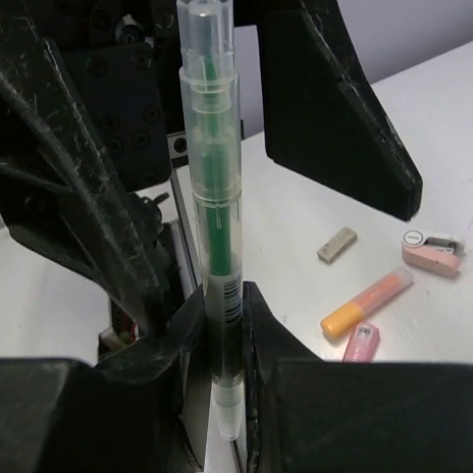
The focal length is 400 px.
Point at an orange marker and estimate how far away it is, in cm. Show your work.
Location: (395, 282)
Opposite edges: (324, 333), (409, 272)
Apparent span = √((409 - 324)² + (333 - 272)²) = 105 px
Real span ≈ 12.0 cm
Depth = focal length × real span / apparent span = 400 × 12.0 / 105 = 45.7 cm
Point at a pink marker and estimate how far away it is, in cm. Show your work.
Location: (365, 336)
Opposite edges: (349, 339), (376, 348)
Apparent span = √((376 - 349)² + (348 - 339)²) = 28 px
Real span ≈ 2.8 cm
Depth = focal length × real span / apparent span = 400 × 2.8 / 28 = 40.0 cm
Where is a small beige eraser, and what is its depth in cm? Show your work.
Location: (345, 238)
Opposite edges: (321, 259), (353, 230)
Apparent span = √((353 - 321)² + (259 - 230)²) = 43 px
Real span ≈ 5.7 cm
Depth = focal length × real span / apparent span = 400 × 5.7 / 43 = 53.0 cm
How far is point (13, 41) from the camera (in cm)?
8.8
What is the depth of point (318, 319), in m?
0.455
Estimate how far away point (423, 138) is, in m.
0.597
